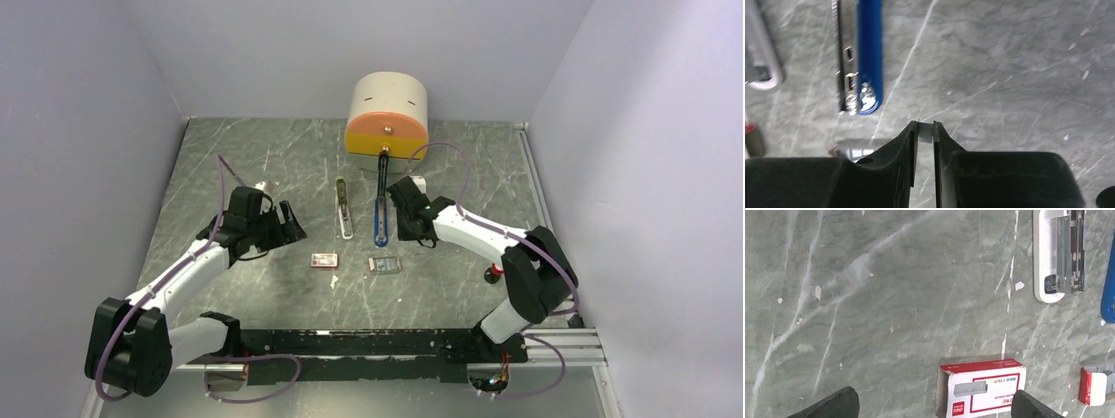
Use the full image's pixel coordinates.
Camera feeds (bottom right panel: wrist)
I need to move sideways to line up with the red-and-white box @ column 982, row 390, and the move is 3 cm to the right.
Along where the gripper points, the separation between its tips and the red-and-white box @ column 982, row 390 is 5 cm.
